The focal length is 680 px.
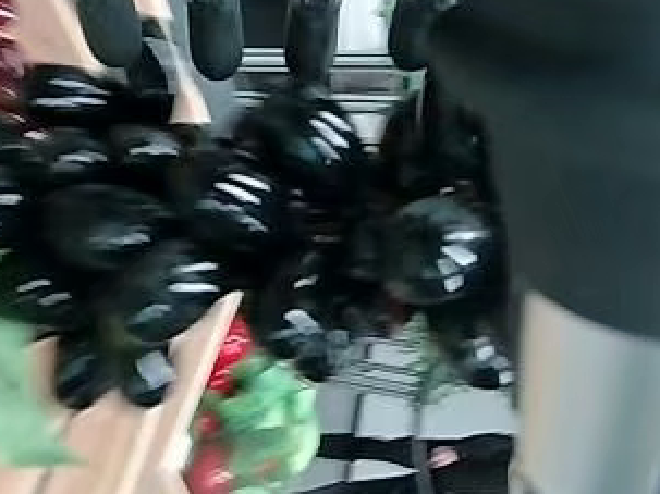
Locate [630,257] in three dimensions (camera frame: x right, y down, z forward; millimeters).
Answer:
(27, 1, 65)

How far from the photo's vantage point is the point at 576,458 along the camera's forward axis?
8.3 cm

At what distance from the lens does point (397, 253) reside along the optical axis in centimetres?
11.6

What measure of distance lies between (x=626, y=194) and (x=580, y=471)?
3.9cm

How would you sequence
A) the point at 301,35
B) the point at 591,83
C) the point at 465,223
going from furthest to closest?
the point at 301,35 > the point at 465,223 > the point at 591,83

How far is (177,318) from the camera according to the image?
0.416 ft

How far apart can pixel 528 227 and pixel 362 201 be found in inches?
2.58

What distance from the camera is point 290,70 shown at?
0.563 ft

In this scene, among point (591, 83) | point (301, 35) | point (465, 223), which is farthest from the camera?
point (301, 35)

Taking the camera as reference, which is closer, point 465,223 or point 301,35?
point 465,223

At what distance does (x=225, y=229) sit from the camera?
129 millimetres

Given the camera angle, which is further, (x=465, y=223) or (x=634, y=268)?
(x=465, y=223)

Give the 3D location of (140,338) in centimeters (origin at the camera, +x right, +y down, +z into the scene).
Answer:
(-3.6, 1.7, 12.6)

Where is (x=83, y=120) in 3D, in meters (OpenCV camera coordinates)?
(-0.054, -0.028, 0.147)

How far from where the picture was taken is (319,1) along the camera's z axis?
0.508ft

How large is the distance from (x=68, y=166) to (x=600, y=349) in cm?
10.6

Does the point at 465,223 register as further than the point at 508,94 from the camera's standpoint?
Yes

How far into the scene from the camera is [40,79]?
144 millimetres

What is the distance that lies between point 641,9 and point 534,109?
11mm

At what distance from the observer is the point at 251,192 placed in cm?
13.2

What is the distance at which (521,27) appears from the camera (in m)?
0.059

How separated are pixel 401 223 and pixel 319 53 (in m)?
0.066

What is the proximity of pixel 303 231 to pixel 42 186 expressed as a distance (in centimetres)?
5.4
